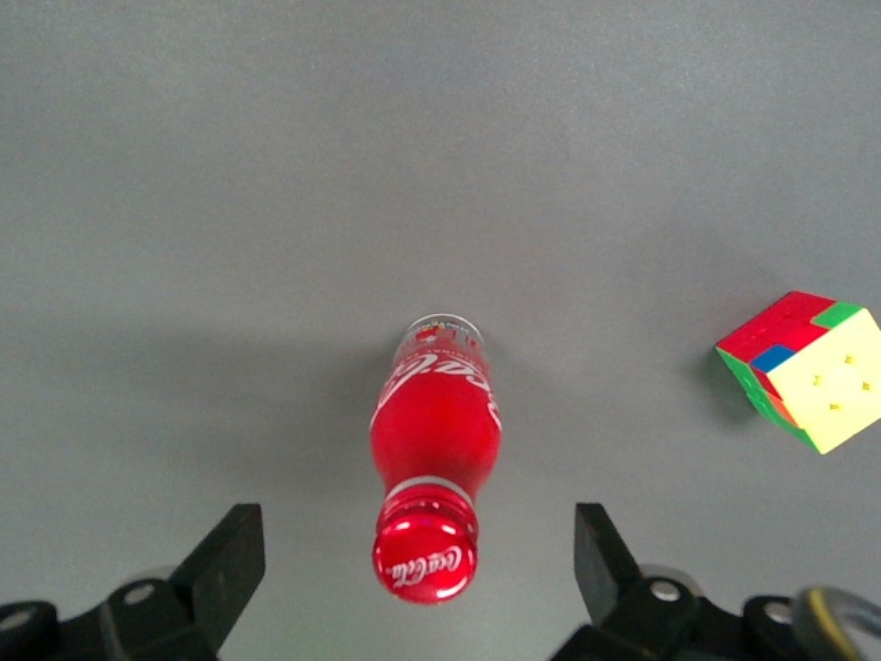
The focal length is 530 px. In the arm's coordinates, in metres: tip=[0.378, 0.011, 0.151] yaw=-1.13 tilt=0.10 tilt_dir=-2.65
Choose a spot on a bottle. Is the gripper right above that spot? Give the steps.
Bottle: at (434, 475)
Spot straight below the gripper: (413, 513)
Error right in the picture ~ 0.006 m
Error up in the picture ~ 0.004 m
Picture right, in the arm's axes = (cos(yaw), sin(yaw)) = (cos(-1.13), sin(-1.13)) = (0.427, -0.904)
Picture up, in the arm's axes = (-sin(yaw), cos(yaw)) = (0.904, 0.427)
Move = error right * picture right + error up * picture up = 0.006 * (0.427, -0.904) + 0.004 * (0.904, 0.427) = (0.006, -0.004) m
Goal = tip + move = (0.378, 0.011) + (0.006, -0.004) = (0.384, 0.007) m
Distance to move = sqrt(0.006**2 + (-0.004)**2) = 0.007 m
Lined up (within 0.02 m)? 0.007 < 0.02, so yes
